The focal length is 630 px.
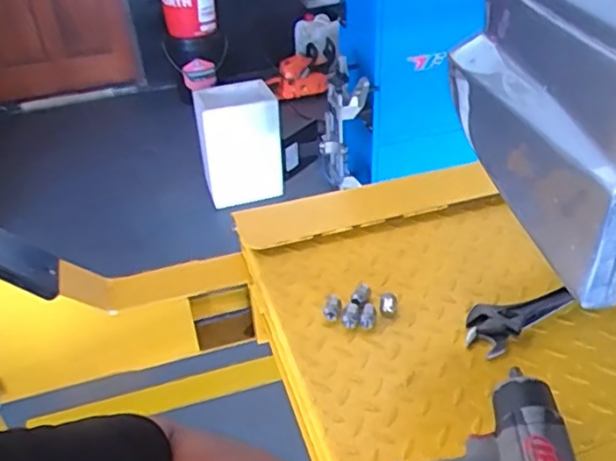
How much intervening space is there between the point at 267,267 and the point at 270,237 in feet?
0.47

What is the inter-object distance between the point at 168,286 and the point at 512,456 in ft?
1.92

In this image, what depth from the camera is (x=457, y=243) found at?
0.95m

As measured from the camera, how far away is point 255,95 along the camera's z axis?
8.458ft

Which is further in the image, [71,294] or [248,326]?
[248,326]

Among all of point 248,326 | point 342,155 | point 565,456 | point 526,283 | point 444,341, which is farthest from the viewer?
point 342,155

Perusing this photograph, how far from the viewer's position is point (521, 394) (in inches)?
25.37

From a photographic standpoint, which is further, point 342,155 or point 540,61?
point 342,155

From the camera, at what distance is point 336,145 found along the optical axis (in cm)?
235.1

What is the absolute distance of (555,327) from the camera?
0.80 meters

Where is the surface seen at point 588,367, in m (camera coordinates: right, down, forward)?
(0.336, 0.165, 0.749)

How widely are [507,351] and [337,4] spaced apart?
2117 millimetres

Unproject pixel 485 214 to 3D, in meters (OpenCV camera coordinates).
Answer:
(0.284, -0.026, 0.998)

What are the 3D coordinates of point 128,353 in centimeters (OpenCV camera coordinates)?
(-28.5, 19.6, 99.2)

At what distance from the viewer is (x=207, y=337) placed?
105.3 centimetres

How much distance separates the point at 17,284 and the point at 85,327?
12.4 cm

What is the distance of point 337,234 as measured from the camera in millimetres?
954

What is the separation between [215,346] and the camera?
3.461ft

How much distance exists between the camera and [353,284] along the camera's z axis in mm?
883

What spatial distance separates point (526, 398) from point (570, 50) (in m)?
0.38

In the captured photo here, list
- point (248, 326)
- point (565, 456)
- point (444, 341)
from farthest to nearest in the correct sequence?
1. point (248, 326)
2. point (444, 341)
3. point (565, 456)

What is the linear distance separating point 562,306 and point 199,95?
191.7 centimetres

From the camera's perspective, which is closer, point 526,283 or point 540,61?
point 540,61
